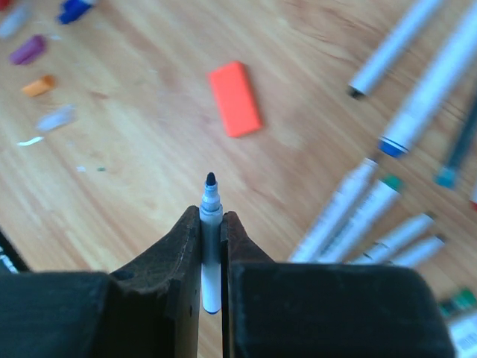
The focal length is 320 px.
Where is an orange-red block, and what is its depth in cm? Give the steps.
Pixel: (227, 78)
Opposite edges: (224, 66), (246, 133)
Apparent size = √((246 - 224)² + (133 - 66)²) = 71 px
True size ≈ 5.1 cm
Depth = focal length · true size / apparent size = 320 · 5.1 / 71 = 23.0 cm
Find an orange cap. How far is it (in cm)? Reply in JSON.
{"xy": [43, 85], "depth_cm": 30.1}
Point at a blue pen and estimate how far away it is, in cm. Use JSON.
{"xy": [460, 151], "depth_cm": 19.0}
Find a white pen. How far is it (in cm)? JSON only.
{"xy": [414, 227], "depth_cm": 20.2}
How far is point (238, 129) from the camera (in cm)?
23.2
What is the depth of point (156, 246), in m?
0.098
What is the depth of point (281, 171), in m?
0.237
